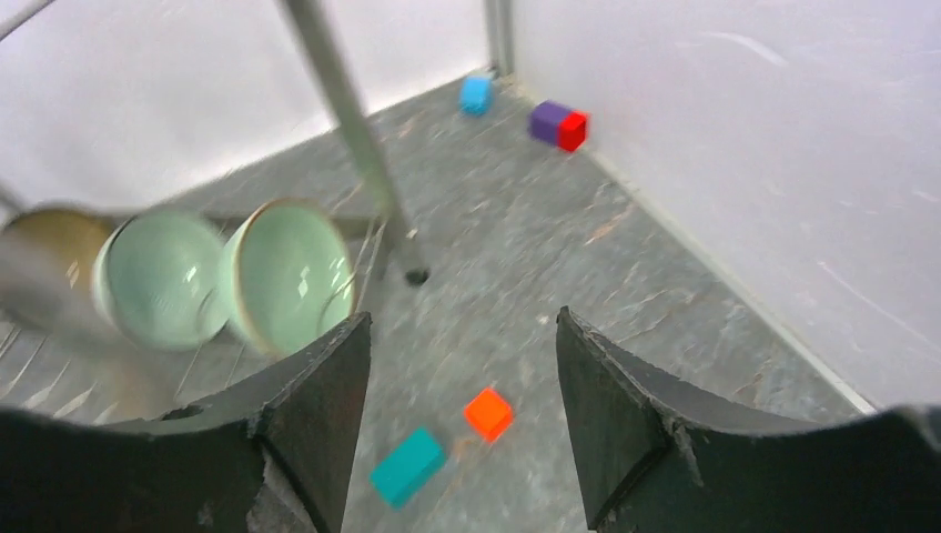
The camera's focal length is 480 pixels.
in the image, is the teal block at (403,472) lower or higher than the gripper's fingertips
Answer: lower
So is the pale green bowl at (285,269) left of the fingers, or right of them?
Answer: left
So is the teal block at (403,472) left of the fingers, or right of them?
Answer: left
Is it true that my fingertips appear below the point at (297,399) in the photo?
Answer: nope
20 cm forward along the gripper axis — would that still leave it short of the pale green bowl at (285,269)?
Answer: nope
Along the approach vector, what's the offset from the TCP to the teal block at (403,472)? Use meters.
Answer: 0.017
